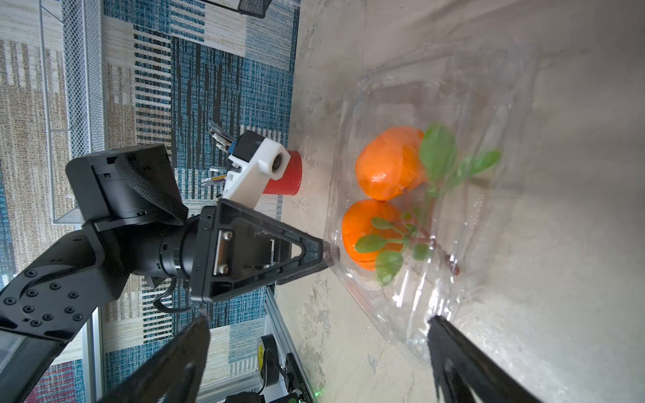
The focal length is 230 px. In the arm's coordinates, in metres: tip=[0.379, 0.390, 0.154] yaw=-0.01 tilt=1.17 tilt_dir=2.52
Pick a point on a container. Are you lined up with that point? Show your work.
Container: pixel (436, 303)
Where the gripper would land if lowered straight down: (495, 288)
Error right in the picture: about -0.047 m
Error up in the picture: about -0.023 m
Picture right, in the arm's axes = (cos(yaw), sin(yaw)) = (cos(-0.01), sin(-0.01)) = (1.000, -0.010)
Picture up, in the arm's axes = (-sin(yaw), cos(yaw)) = (0.010, 1.000)
Move = error right * picture right + error up * picture up = -0.047 * (1.000, -0.010) + (-0.023) * (0.010, 1.000) = (-0.047, -0.023) m
Target = tip + move = (0.379, 0.390) + (-0.047, -0.023) = (0.332, 0.367) m
Length of the move = sqrt((-0.047)^2 + (-0.023)^2) = 0.052 m
Lined up (within 0.02 m)? 0.052 >= 0.02, so no
